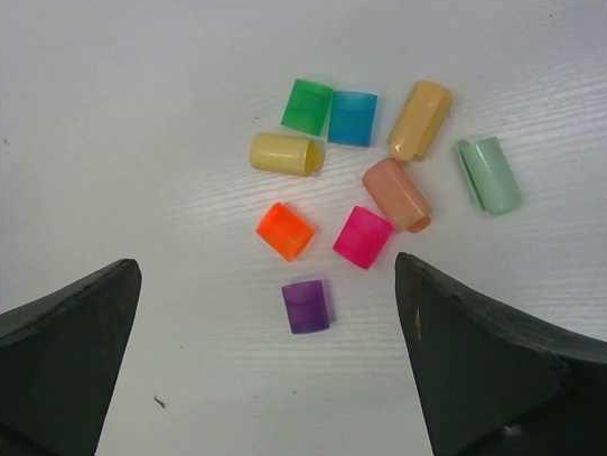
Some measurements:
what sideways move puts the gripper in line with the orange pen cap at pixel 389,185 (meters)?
From here, 0.066 m to the right.
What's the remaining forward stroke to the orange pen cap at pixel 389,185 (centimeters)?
Still 8.9 cm.
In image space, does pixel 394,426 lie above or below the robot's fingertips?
Pixel 394,426 appears below the robot's fingertips in the shot.
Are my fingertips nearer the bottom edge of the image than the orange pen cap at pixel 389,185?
Yes.
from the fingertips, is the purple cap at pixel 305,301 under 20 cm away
yes
